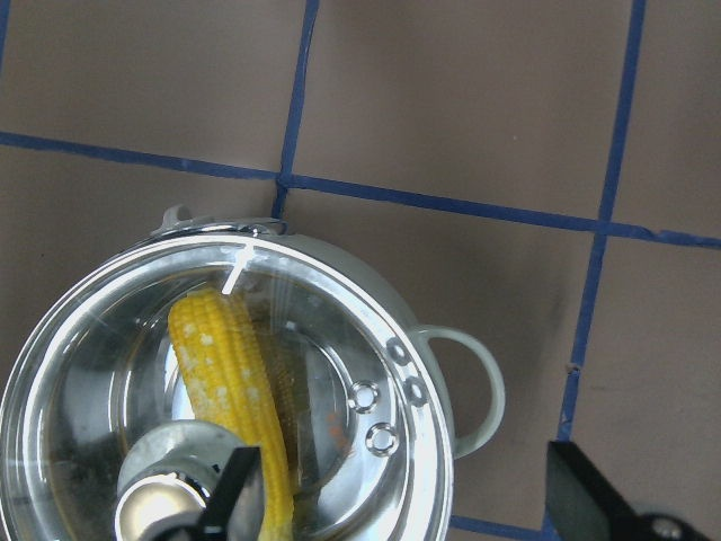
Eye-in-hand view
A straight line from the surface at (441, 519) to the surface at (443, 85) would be 29.4 centimetres long.
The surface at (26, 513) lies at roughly 28.6 centimetres from the camera.
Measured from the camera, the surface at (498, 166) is 39.1 centimetres away.
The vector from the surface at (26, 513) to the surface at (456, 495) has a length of 28.5 centimetres.
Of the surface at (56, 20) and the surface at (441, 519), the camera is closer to the surface at (441, 519).
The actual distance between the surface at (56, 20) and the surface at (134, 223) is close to 17.1 centimetres.
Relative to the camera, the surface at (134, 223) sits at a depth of 41.1 centimetres.
